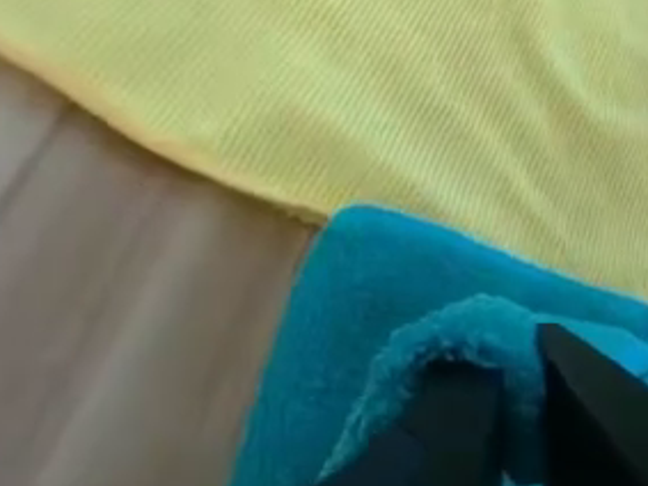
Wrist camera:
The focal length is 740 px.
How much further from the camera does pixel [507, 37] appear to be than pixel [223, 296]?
Around 2.3 inches deeper.
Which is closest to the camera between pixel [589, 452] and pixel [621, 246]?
Pixel [589, 452] is closest.
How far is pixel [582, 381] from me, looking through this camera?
I'd estimate 3.2 inches.
